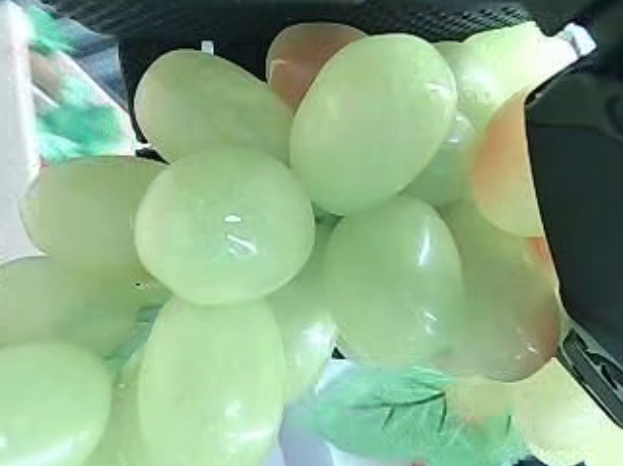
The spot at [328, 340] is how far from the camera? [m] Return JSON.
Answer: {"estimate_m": 0.097}
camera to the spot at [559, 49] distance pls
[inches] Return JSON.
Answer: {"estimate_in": 4.1}
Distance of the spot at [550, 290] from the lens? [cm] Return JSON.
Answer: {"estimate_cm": 9.2}
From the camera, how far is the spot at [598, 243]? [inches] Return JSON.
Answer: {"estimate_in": 2.9}
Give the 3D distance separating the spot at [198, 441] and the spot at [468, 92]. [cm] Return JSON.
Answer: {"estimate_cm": 7.1}
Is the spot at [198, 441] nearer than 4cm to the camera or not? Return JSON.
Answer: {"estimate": false}
